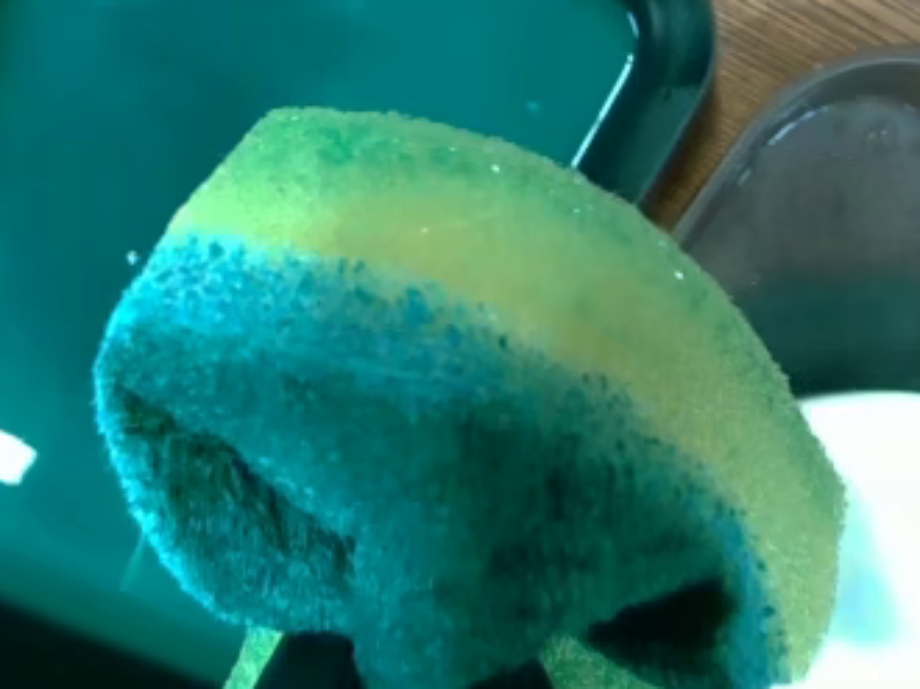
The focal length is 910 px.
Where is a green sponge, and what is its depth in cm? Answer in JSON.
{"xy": [469, 456], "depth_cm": 7.0}
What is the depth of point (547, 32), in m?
0.25
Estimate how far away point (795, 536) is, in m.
0.08
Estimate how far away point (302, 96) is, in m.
0.25
